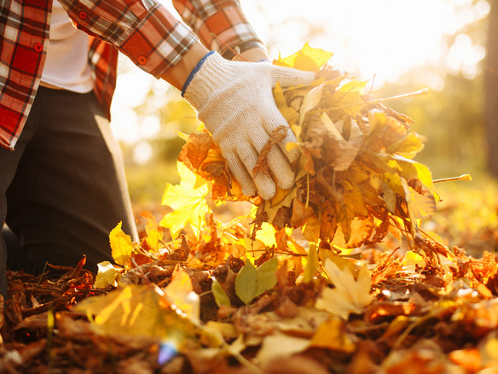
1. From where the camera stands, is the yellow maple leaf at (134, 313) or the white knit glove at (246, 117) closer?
The yellow maple leaf.
